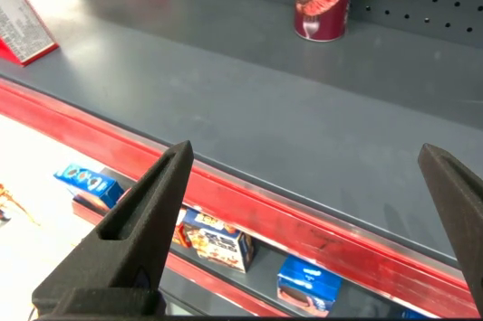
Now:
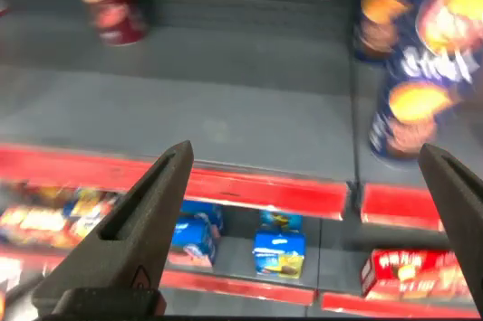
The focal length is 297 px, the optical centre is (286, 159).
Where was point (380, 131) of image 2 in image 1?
out of view
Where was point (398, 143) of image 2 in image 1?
out of view
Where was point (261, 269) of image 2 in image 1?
out of view
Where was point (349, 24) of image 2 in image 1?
out of view
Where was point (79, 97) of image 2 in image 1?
[271, 105]
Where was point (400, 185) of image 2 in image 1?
out of view
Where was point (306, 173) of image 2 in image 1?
out of view
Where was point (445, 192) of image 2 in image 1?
on the gripper
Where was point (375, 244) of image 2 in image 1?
out of view
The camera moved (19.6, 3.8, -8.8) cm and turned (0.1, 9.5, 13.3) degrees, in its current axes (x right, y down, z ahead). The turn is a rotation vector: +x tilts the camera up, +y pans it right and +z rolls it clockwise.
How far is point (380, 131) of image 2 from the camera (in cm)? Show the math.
Same point in image 1: out of view, so can't triangulate
Estimated depth ≈ 33.6 cm
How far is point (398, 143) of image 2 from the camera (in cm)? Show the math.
Same point in image 1: out of view, so can't triangulate
Estimated depth ≈ 33.4 cm
